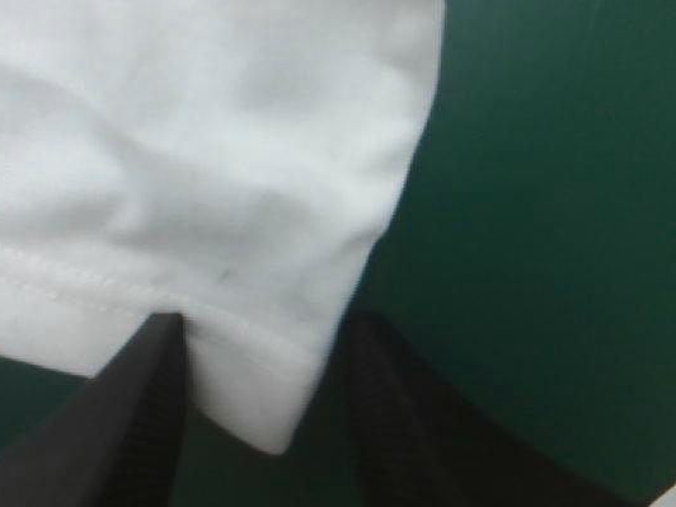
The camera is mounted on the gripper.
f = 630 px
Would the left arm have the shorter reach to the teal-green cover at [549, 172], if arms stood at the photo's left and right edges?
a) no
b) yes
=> a)
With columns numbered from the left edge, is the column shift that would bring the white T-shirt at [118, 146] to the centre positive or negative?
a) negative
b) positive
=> b)
